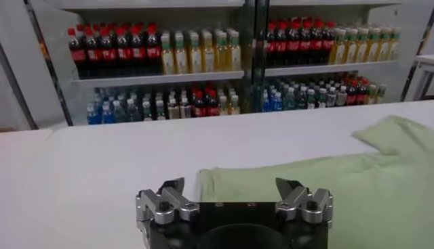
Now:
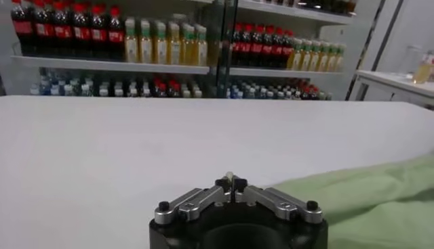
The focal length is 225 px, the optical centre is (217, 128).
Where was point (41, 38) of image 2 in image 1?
[92, 63]
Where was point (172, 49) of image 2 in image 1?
[206, 57]
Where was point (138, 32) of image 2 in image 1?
[173, 45]
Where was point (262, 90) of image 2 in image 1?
[302, 88]
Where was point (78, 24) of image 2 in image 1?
[120, 45]
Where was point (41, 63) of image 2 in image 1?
[94, 84]
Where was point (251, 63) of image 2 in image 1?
[288, 62]
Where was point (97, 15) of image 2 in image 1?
[136, 34]
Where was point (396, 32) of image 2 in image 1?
out of view
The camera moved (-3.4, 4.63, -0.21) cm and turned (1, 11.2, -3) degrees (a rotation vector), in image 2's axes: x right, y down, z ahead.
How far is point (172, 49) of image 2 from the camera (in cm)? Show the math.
In image 1: (206, 57)
Lens distortion: small
Corrected for the turn = (206, 57) rotated by (-1, -11.2, 3) degrees = (165, 58)
Disparity in y = 58 − 49 = 9 px, too small to triangulate
Depth ≈ 115.1 cm
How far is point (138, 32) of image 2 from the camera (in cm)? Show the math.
In image 1: (173, 45)
Lens distortion: small
Corrected for the turn = (173, 45) rotated by (-1, -11.2, 3) degrees = (130, 41)
Disparity in y = 41 − 32 = 9 px, too small to triangulate
Depth ≈ 109.7 cm
